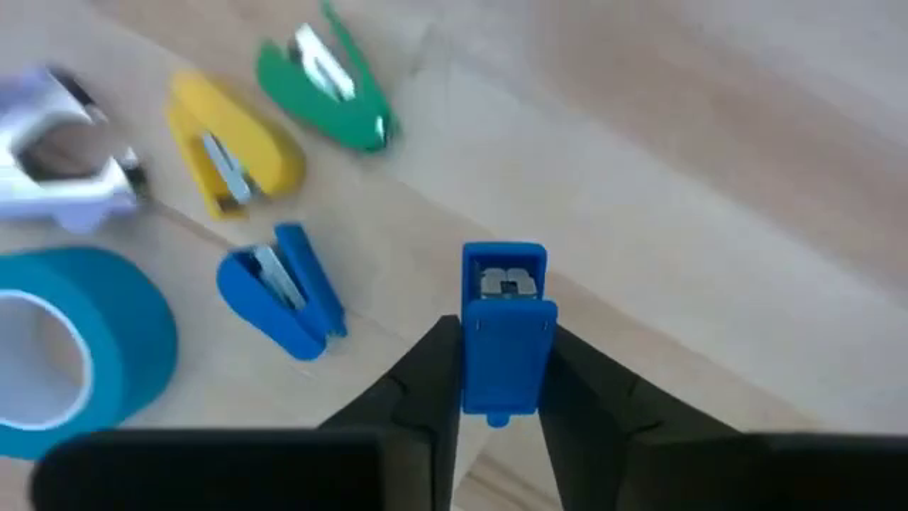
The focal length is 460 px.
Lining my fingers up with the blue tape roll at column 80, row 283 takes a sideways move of 11.6 centimetres to the left.
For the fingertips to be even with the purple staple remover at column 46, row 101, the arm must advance 4.2 centimetres.
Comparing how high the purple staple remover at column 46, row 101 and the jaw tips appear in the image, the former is higher.
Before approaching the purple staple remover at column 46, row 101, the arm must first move 12.8 centimetres to the left and 5.2 centimetres up.
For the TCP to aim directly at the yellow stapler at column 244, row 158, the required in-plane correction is 6.9 centimetres to the left and 3.7 centimetres up.
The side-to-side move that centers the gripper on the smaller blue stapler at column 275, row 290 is 6.3 centimetres to the left.
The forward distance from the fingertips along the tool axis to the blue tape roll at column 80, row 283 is 2.2 centimetres.
